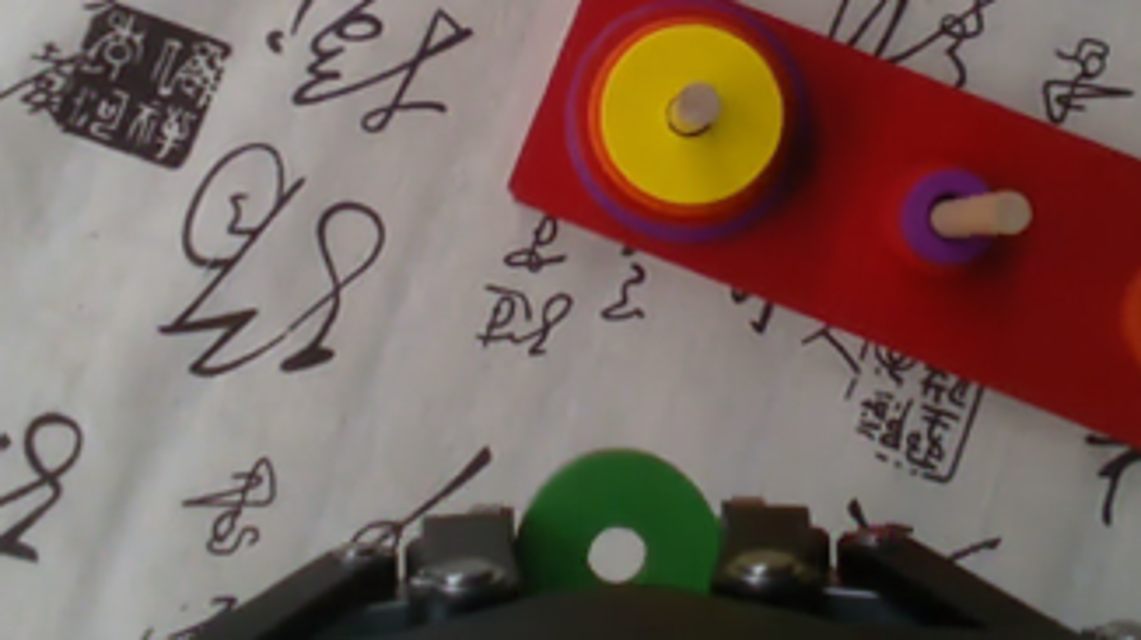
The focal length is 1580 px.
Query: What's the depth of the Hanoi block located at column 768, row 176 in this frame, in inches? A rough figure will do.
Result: 13 inches
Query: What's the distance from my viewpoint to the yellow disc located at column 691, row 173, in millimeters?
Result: 314 millimeters
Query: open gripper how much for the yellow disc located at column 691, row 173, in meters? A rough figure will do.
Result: 0.04 meters
